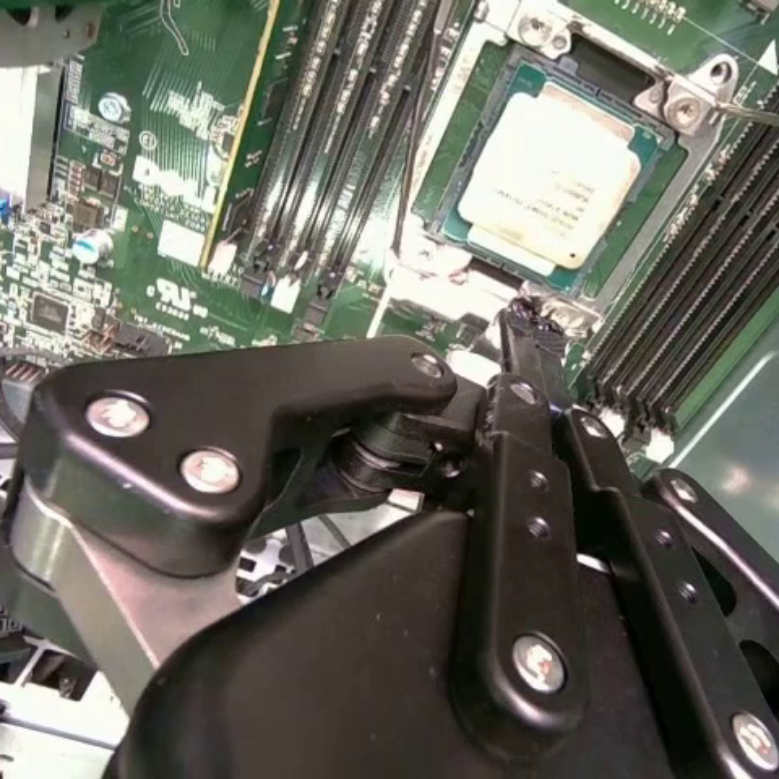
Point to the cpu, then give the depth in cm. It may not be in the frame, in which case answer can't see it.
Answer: (549, 171), 18.1 cm
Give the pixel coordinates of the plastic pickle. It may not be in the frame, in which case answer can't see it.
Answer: can't see it
